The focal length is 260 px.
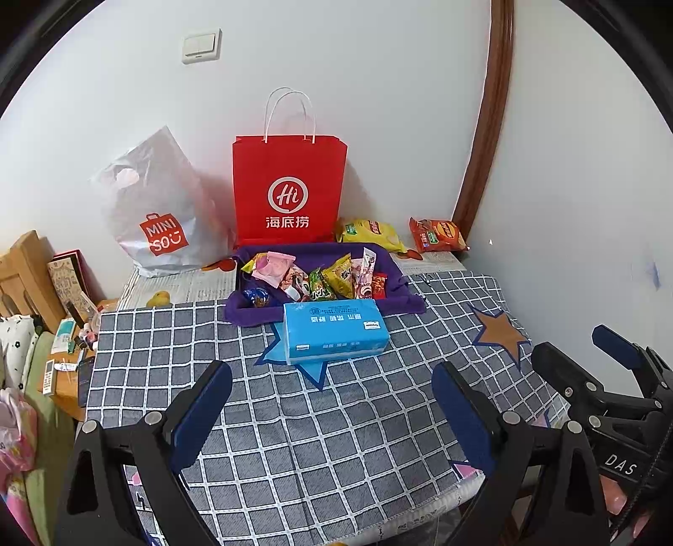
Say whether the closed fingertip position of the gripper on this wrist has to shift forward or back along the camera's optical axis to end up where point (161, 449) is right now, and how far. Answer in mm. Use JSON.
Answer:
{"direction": "back", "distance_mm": 77}

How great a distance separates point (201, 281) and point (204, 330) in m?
0.145

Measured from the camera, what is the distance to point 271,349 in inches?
15.87

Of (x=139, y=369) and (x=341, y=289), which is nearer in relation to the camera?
(x=139, y=369)

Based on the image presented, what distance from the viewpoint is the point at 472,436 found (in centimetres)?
6.8

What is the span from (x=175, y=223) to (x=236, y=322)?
0.778 ft

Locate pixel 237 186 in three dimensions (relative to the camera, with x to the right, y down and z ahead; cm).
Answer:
(-19.1, -21.2, 46.8)

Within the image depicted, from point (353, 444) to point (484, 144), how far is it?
84.2 cm

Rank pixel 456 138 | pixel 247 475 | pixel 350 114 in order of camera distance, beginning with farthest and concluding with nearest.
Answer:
pixel 456 138
pixel 350 114
pixel 247 475

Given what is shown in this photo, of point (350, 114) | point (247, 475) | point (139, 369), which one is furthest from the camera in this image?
point (350, 114)

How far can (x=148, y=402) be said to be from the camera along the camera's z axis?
0.943 ft

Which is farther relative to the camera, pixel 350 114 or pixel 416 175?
pixel 416 175

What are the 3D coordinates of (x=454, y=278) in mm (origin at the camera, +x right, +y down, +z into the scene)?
(315, -33, 611)

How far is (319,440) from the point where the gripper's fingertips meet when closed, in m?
0.233

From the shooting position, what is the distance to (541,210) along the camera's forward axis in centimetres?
48.4

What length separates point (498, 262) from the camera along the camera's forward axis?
2.203 feet

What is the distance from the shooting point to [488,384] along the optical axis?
380mm

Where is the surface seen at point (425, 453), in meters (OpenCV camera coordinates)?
(0.131, 0.228, 0.294)

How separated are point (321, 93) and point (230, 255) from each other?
44.6cm

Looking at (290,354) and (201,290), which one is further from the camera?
(201,290)

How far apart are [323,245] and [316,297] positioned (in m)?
0.172

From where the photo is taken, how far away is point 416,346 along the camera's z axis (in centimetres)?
44.0

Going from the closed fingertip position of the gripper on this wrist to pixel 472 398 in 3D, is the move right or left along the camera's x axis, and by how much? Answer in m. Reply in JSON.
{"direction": "right", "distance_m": 0.051}

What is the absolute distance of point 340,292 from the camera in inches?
19.18

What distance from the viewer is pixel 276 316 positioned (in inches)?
16.86

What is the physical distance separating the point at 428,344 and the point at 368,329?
14.2 cm

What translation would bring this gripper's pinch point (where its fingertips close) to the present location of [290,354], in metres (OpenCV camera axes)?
(-0.058, 0.056, 0.232)
